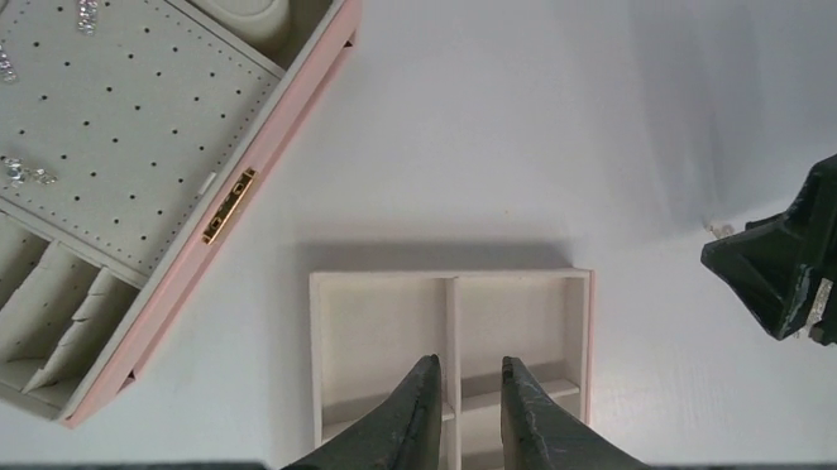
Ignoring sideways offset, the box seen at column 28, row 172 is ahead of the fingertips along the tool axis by 10 cm.
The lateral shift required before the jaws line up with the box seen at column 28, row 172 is 18 cm to the left.
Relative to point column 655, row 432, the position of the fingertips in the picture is higher.
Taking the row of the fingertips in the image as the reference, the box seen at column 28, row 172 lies above it.
